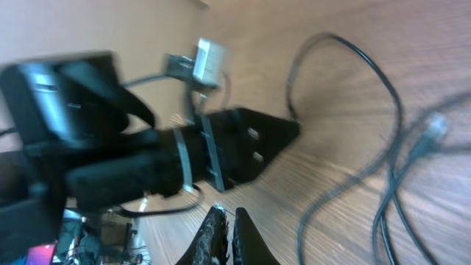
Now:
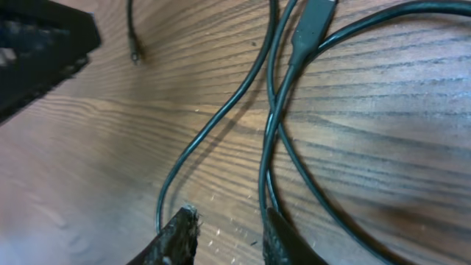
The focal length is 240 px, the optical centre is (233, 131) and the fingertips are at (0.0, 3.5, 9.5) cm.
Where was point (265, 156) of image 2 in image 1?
[382, 209]
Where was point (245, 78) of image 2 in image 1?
[373, 158]
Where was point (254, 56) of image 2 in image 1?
[380, 144]
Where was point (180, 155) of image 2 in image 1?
[322, 194]
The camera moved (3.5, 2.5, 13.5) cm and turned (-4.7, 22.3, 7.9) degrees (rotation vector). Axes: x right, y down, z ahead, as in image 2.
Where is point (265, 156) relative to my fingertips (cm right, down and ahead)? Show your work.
In image 1: (382, 209)
Lens distortion: small, but the shift is too small to rely on once the turn is undone
Depth ≈ 13.9 cm
Right of the camera = (x − centre x) × depth ÷ focal length = (265 − 233) × 13.9 ÷ 240 = 1.9 cm
Down from the camera = (y − centre y) × depth ÷ focal length = (156 − 131) × 13.9 ÷ 240 = 1.4 cm
Offset = (right, down, depth) − fingertips = (1.9, 1.4, 13.9) − (0.0, 3.5, 9.5) = (1.9, -2.1, 4.4) cm
Would the fingertips close on that exact spot? no
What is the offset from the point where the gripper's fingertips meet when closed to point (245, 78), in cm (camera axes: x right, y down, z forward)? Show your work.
In image 1: (373, 158)
Lens distortion: small
Corrected for the turn = (373, 158) rotated by (4.7, -22.3, -7.9) degrees = (267, 125)
Shift in y = 125 − 78 = 47 px
Pixels from centre = 125 − 131 = -6 px
Depth = (focal length × move down − pixels from centre × move ahead) ÷ shift = (240 × 2.5 − (-6) × 13.5) ÷ 47 = (600 − (-81)) ÷ 47 = 681 ÷ 47 = 14.5 cm
Right of the camera = (x − centre x) × depth ÷ focal length = (245 − 233) × 14.5 ÷ 240 = 0.7 cm
Down from the camera = (y − centre y) × depth ÷ focal length = (78 − 131) × 14.5 ÷ 240 = -3.2 cm
Offset = (right, down, depth) − fingertips = (0.7, -3.2, 14.5) − (0.0, 3.5, 9.5) = (0.7, -6.7, 5.0) cm
Would the fingertips close on that exact spot? no
